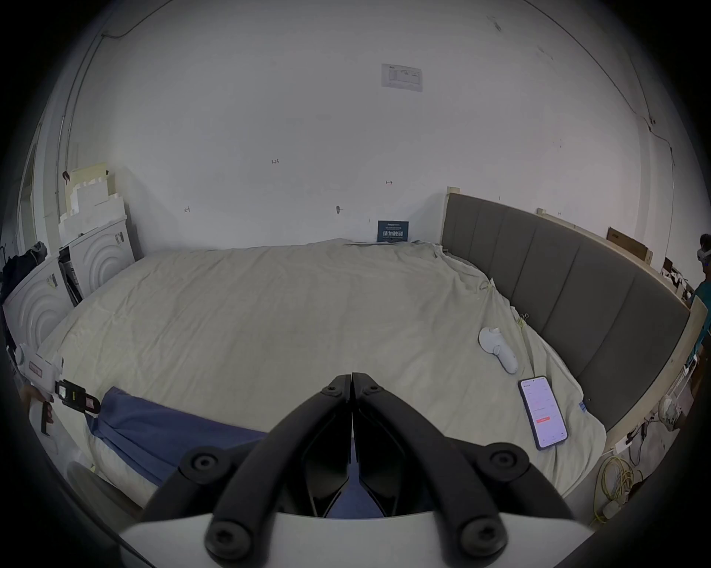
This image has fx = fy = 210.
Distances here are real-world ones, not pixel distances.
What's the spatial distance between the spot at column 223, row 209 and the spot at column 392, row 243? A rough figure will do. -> 100 centimetres
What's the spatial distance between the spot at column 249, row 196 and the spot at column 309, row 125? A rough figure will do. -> 51 centimetres
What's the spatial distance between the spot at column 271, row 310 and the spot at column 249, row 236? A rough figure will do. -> 78 centimetres
